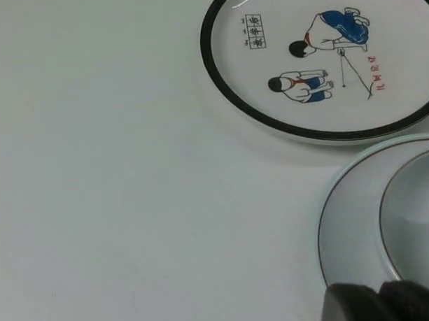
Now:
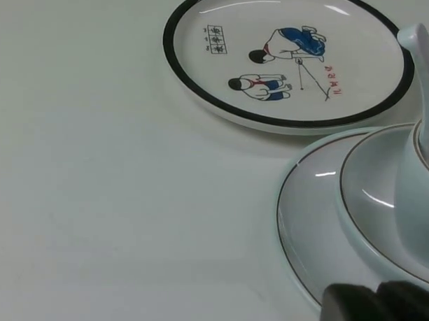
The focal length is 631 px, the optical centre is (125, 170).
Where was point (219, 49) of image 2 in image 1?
[258, 42]
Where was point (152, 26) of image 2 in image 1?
[188, 18]
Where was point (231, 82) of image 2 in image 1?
[271, 83]
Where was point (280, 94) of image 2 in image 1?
[322, 93]
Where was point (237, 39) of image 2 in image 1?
[276, 30]
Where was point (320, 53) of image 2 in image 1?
[363, 41]
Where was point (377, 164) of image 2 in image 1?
[419, 182]
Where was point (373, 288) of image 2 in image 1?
on the gripper
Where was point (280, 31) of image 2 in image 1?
[322, 15]
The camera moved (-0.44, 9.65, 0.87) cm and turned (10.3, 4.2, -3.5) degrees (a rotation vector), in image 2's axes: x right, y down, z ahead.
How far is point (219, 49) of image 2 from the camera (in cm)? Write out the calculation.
Same point in image 1: (258, 42)
Lens distortion: small
Without the rotation = (258, 42) rotated by (-10.3, -4.2, 3.5) degrees = (212, 165)
Parallax in y = 165 − 49 = 116 px
Pixels from centre = 165 − 170 = -5 px
Depth = (focal length × move down − pixels from centre × move ahead) / parallax = (631 × 9.65 − (-5) × 0.87) / 116 = (6089.15 − (-4.35)) / 116 = 6093.5 / 116 = 52.5 cm
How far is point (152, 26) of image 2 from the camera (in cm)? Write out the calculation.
Same point in image 1: (188, 18)
Lens distortion: small
Without the rotation = (188, 18) rotated by (-10.3, -4.2, 3.5) degrees = (146, 137)
Parallax in y = 137 − 26 = 111 px
Pixels from centre = 137 − 170 = -33 px
Depth = (focal length × move down − pixels from centre × move ahead) / parallax = (631 × 9.65 − (-33) × 0.87) / 111 = (6089.15 − (-28.71)) / 111 = 6117.86 / 111 = 55.1 cm
